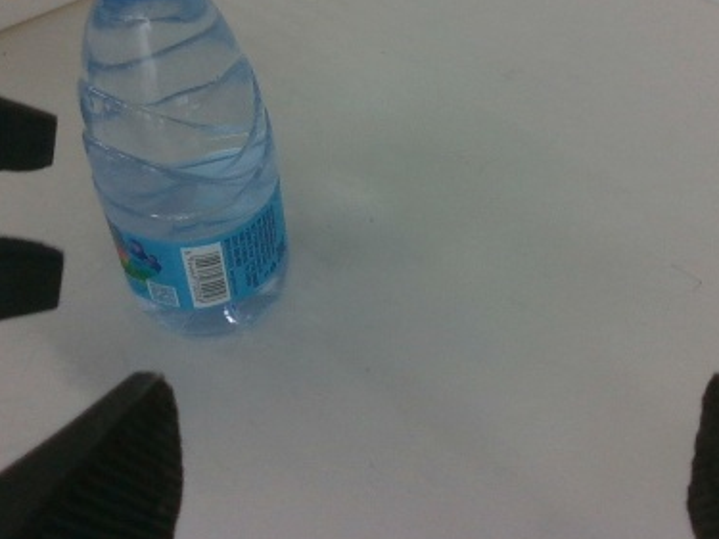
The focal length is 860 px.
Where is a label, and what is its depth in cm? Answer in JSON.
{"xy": [200, 275], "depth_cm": 31.9}
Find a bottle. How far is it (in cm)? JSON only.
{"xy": [179, 144], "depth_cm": 28.2}
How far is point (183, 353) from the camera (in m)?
0.346
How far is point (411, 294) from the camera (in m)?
0.372
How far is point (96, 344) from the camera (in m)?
0.349
